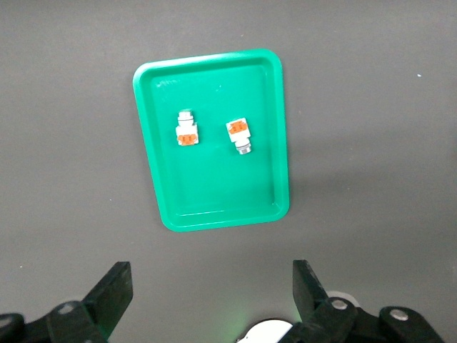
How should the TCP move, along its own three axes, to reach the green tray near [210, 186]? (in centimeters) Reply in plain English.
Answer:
Measured from the fingertips in the gripper frame, the green tray lies 3.3cm to the left, 0.2cm up and 41.6cm forward.
